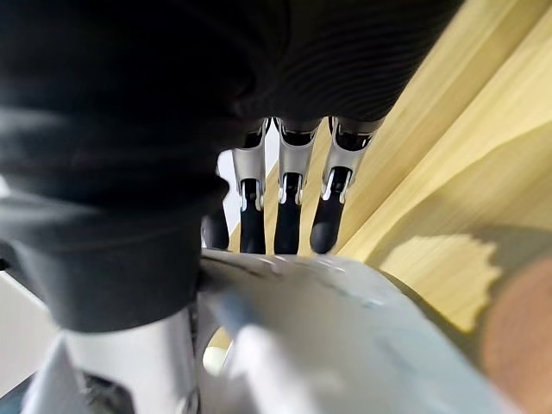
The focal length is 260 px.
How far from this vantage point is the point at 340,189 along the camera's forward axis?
0.441 feet

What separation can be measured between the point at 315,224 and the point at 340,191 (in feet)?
0.071

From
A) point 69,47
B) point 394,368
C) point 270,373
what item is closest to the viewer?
point 69,47

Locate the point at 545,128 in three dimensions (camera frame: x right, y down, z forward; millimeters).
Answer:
(82, -26, 75)

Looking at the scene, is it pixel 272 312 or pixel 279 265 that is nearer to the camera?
pixel 272 312

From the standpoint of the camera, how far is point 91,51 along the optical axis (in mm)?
34

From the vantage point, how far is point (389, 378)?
0.257 feet

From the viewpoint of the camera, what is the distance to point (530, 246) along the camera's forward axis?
0.063m

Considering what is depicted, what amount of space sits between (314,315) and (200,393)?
3.7cm

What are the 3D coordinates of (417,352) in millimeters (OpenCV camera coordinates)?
(52, 47, 89)

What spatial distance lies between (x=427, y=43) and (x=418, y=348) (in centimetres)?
9.3

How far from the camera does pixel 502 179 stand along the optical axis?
0.080 metres

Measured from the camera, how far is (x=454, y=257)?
0.273 ft

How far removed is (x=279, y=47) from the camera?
0.173 feet

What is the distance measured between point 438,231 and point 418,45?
0.064 metres

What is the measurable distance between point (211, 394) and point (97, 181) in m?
0.055

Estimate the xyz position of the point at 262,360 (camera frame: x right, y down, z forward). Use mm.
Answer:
(-1, 35, 63)

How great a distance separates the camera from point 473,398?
0.076 meters

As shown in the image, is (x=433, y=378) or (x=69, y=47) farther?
(x=433, y=378)

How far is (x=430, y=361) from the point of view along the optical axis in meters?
0.088

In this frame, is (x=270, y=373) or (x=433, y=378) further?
(x=433, y=378)

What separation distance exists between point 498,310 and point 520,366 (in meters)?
0.013

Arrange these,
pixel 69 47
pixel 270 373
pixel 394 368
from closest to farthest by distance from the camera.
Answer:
pixel 69 47, pixel 270 373, pixel 394 368
